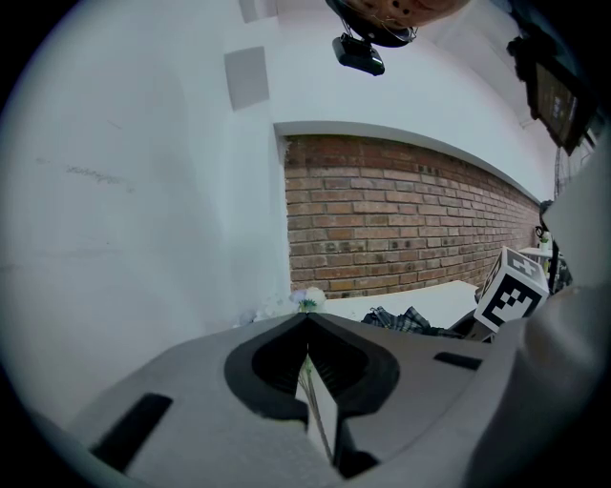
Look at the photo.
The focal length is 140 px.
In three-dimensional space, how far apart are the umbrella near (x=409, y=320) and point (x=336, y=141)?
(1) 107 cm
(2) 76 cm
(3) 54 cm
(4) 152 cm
2
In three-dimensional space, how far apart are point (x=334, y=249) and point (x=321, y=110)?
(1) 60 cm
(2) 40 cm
1
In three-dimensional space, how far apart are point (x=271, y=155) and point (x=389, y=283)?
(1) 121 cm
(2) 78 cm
2
